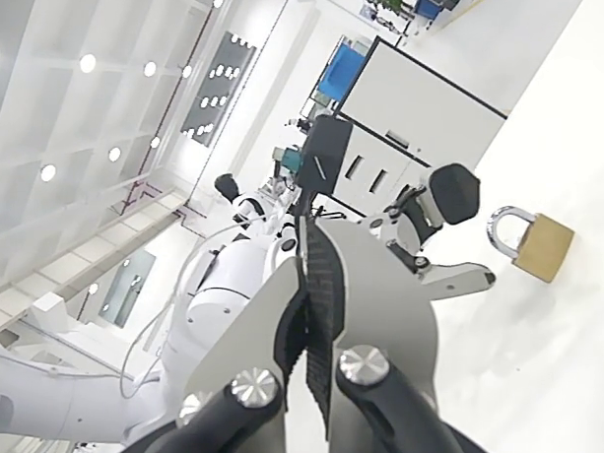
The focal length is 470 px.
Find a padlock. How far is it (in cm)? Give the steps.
Location: (542, 246)
Edges: (514, 263), (539, 215)
Size in the image = sqrt((539 - 514)**2 + (263 - 215)**2) = 54 px
Physical size ~ 4.2 cm
Distance from the camera = focal length * physical size / size in the image = 470 * 4.2 / 54 = 36.6 cm
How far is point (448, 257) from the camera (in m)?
0.566
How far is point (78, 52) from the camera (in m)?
4.375
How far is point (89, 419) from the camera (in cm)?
59.6
